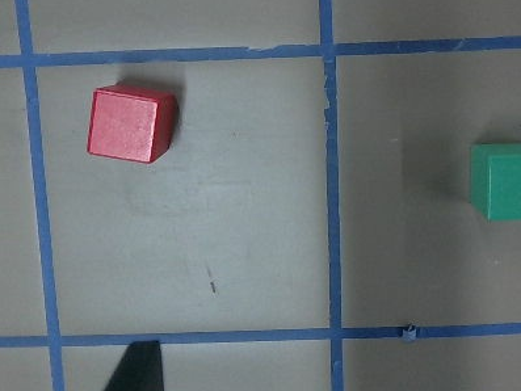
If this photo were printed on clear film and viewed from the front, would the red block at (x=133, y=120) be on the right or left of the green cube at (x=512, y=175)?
left
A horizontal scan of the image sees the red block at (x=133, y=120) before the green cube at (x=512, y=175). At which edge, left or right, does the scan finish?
right
